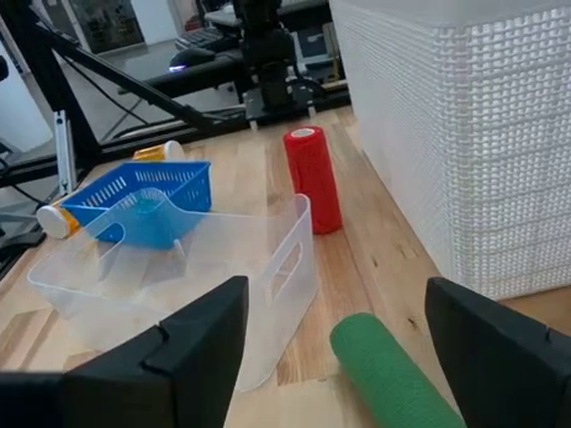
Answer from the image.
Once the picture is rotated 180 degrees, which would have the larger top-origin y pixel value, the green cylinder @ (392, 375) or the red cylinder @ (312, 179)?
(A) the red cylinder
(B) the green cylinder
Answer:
(A) the red cylinder
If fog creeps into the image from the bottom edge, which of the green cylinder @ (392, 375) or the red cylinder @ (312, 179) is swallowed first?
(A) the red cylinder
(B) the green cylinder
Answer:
(B) the green cylinder
